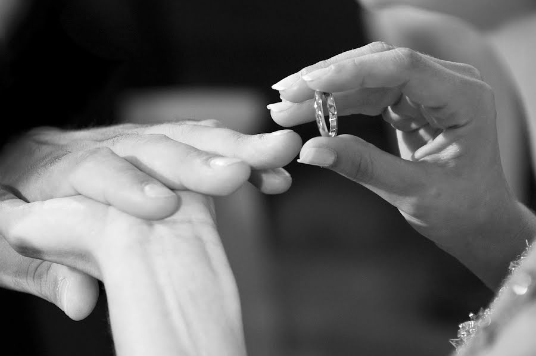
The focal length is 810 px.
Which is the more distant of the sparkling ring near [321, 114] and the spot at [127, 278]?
sparkling ring near [321, 114]
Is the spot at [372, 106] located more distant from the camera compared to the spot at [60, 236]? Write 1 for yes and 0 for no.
1
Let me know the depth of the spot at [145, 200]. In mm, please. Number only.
308
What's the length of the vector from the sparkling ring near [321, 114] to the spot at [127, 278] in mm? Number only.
112
